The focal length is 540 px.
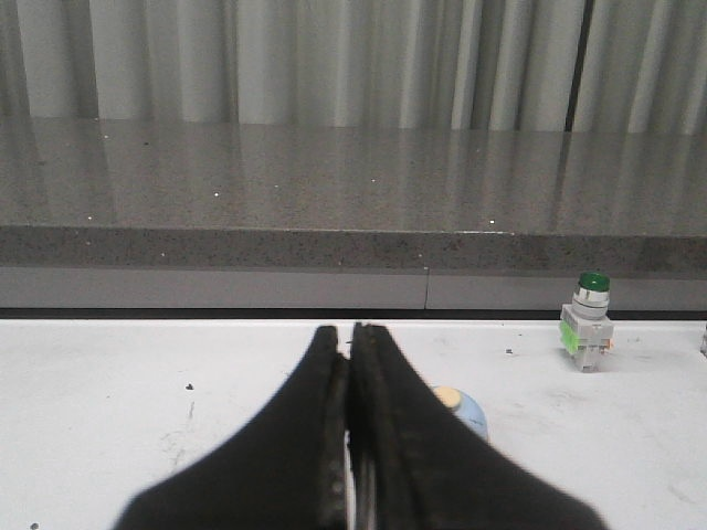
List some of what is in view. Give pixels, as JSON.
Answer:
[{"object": "bell", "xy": [466, 412]}]

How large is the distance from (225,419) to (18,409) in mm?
154

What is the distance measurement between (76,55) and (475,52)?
784 millimetres

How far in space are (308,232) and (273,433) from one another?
1.436 feet

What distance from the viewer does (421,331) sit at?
527 millimetres

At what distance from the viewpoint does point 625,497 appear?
1.125 ft

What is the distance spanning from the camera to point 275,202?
0.59 metres

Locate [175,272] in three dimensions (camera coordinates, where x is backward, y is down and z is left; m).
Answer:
(-0.526, 0.031, 0.173)

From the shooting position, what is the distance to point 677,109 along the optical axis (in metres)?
1.14

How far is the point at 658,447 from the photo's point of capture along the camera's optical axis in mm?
385

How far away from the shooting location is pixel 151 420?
39.7cm

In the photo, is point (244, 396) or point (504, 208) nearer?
point (244, 396)

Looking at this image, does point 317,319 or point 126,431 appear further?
point 317,319

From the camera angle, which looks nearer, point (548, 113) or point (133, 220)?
point (133, 220)

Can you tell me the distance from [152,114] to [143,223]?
686 millimetres

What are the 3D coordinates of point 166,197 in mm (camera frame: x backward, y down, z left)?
(-596, -47, 206)

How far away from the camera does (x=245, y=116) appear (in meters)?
1.10

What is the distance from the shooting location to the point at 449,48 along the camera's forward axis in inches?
42.65
